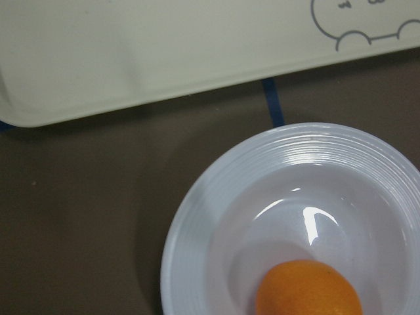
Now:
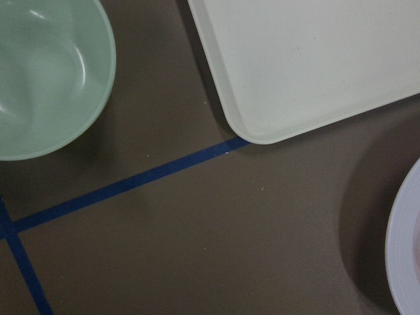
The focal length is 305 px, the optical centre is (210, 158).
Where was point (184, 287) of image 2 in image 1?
out of view
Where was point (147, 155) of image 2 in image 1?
out of view
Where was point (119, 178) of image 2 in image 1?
out of view
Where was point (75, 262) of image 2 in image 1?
out of view
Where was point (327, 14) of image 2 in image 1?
out of view
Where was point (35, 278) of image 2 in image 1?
out of view
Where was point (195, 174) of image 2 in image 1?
out of view
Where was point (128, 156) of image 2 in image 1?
out of view
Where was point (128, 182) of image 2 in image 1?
out of view
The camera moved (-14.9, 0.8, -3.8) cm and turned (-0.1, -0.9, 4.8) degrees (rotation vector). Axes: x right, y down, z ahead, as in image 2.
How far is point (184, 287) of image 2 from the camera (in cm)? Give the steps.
Same point in image 1: out of view, so can't triangulate
Depth by eye ≈ 26.6 cm
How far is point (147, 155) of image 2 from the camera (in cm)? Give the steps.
Same point in image 1: out of view, so can't triangulate
Depth by eye ≈ 25.7 cm
